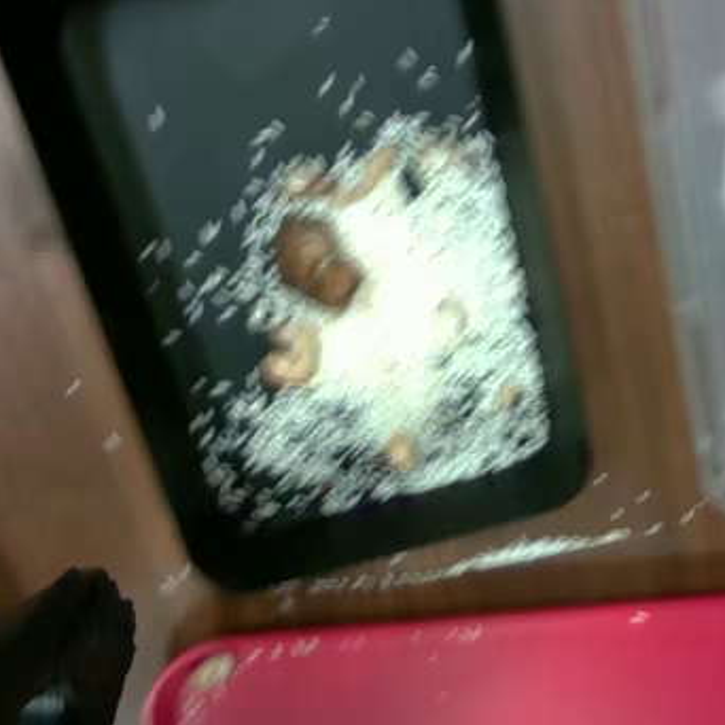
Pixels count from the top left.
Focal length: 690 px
Q: Tell me how to nudge the arm so it's aiming right at the red tray at pixel <649, 670>. [inches]
A: 4.3in to the right, 10.3in down
